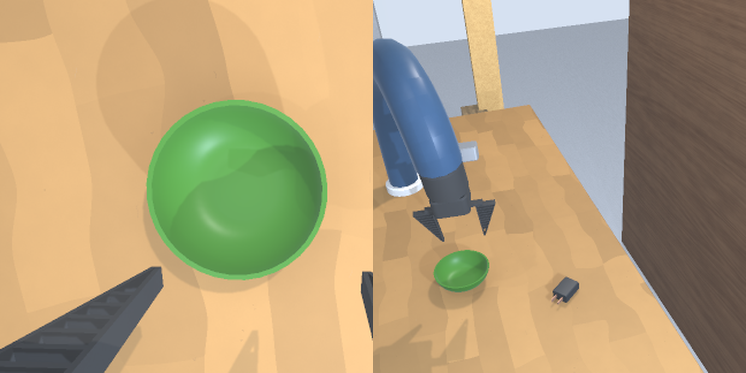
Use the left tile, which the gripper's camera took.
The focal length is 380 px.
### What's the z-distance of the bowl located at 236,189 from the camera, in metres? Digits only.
0.246

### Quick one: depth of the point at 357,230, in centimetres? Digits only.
22.9

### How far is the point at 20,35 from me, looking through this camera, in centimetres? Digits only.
28.2

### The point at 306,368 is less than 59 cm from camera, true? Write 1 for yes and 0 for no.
1

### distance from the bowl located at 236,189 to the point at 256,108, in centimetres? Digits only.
5.6

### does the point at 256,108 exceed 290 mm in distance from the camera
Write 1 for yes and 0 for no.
0

